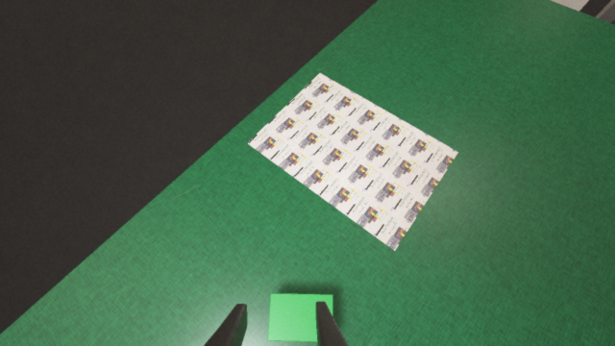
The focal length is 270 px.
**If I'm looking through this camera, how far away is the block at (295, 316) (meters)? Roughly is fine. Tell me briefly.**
Close to 0.33 m.

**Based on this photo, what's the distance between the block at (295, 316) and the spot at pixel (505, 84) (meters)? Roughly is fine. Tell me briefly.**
Close to 0.57 m.

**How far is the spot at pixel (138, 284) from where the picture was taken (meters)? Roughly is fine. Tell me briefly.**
Depth: 0.38 m.

